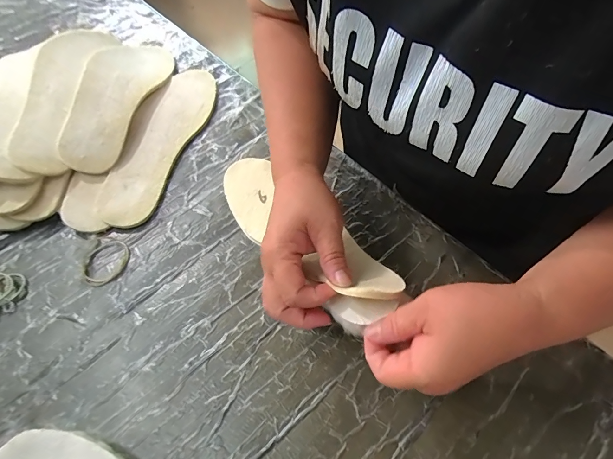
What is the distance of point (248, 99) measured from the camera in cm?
52.8

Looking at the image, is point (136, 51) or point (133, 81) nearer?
point (133, 81)

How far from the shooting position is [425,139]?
25.2 centimetres

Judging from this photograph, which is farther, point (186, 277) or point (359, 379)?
point (186, 277)

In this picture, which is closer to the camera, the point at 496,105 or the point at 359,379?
the point at 496,105

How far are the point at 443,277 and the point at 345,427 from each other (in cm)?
17.9

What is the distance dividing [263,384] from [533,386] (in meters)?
0.25

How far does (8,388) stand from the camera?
0.34 metres

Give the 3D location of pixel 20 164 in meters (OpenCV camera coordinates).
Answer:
(-0.315, -0.070, 0.420)

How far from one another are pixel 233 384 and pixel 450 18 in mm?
332

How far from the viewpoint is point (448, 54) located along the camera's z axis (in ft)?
0.67

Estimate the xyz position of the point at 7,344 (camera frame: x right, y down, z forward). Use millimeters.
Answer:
(-297, 117, 368)

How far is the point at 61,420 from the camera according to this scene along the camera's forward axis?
0.33m

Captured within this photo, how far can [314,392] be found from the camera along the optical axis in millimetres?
318

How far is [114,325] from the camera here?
0.37 metres

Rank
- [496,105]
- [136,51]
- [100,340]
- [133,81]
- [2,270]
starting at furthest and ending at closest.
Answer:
[136,51] > [133,81] > [2,270] > [100,340] > [496,105]

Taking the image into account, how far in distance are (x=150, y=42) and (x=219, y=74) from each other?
0.482 ft

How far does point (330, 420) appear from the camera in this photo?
0.999ft

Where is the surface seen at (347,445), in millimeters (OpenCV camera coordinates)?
(37, 189, 292)

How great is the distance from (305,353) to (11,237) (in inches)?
14.63

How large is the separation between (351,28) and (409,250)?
0.23m

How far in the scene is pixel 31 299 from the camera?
0.39 metres

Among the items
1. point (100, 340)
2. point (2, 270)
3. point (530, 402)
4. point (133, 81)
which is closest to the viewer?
point (530, 402)
